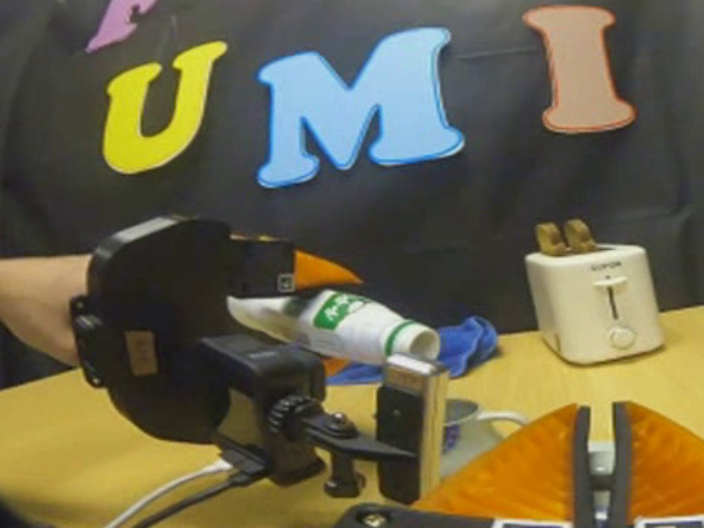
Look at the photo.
Operator: Looking at this photo, what's the depth of the white toaster at (x=593, y=301)? Round it.
Robot: approximately 49 centimeters
Operator: Does the gap between the lens and the blue cloth at (x=467, y=340) exceed 26 centimeters? Return a boolean.
Robot: true
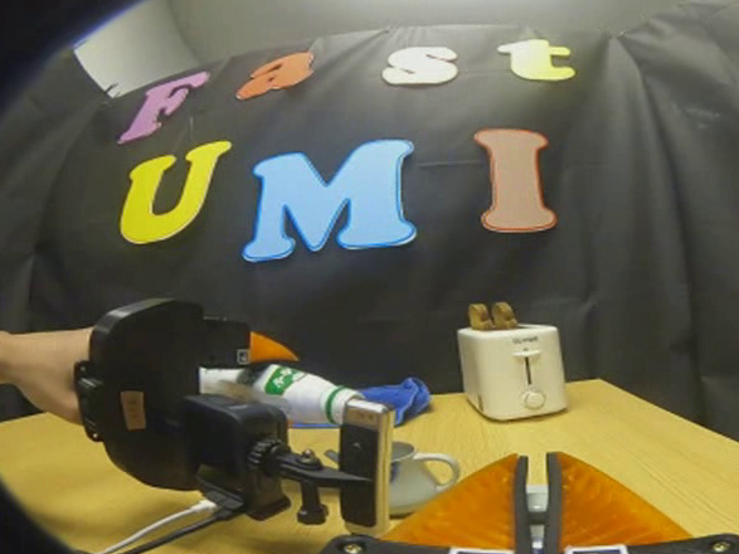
Operator: Looking at this photo, what's the depth of the white toaster at (x=513, y=367)? Round it.
Robot: approximately 50 centimeters
Operator: Does the gap between the lens and the spot at pixel (x=487, y=286) exceed 50 centimeters? Return a boolean.
Robot: true
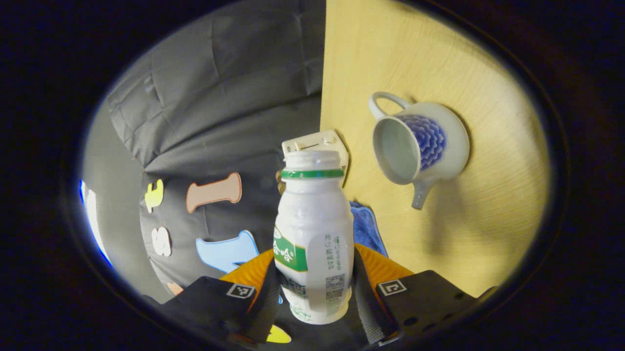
Operator: Looking at this photo, what's the depth of the spot at pixel (x=321, y=234)? Round it.
Robot: approximately 8 centimeters
Operator: Does the gap between the lens and the spot at pixel (x=194, y=112) exceed 30 centimeters? Return a boolean.
Robot: true
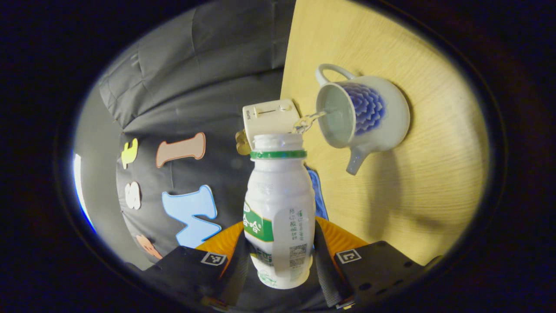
Operator: Looking at this photo, what's the depth of the spot at pixel (x=187, y=146)? Round it.
Robot: approximately 55 centimeters
Operator: Does the gap between the lens and the spot at pixel (x=201, y=152) exceed 40 centimeters? Return a boolean.
Robot: true
